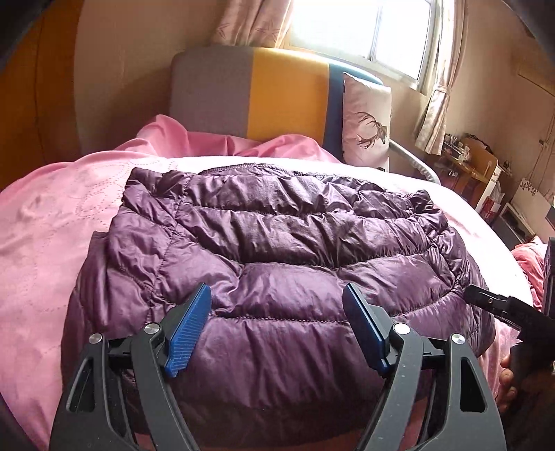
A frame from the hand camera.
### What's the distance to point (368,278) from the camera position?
It's about 14.7 cm away.

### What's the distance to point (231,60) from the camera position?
It's about 73.1 cm away.

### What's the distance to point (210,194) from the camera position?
It's about 21.5 cm away.

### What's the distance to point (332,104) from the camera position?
It's about 90.3 cm away.

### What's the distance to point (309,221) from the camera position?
It's about 19.0 cm away.

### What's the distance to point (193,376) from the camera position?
It's about 8.9 cm away.

